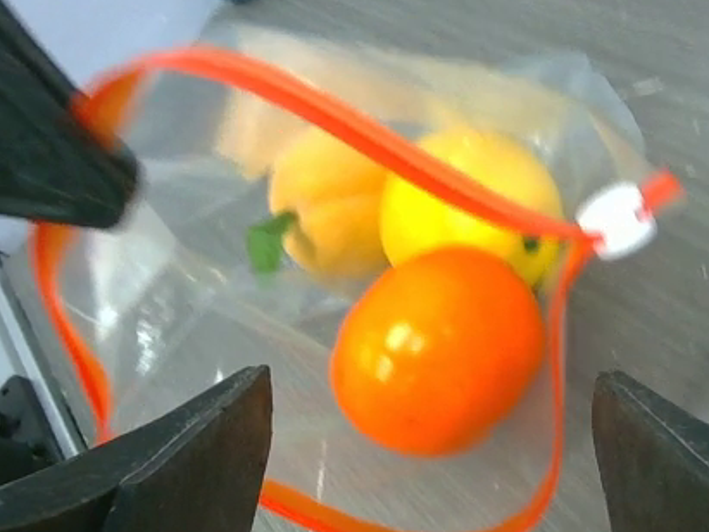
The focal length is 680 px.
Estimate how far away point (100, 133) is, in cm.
15.8
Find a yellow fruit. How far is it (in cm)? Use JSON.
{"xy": [511, 178], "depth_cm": 28.3}
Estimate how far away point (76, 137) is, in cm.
15.4
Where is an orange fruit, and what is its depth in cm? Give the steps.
Location: (439, 351)
Endpoints: (359, 430), (516, 272)
Apparent span = √((516 − 359)² + (430 − 272)²) = 223 px
Real span ≈ 7.5 cm
Distance from the camera = focal length × real span ÷ apparent span = 680 × 7.5 ÷ 223 = 22.9 cm
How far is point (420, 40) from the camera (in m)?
0.453
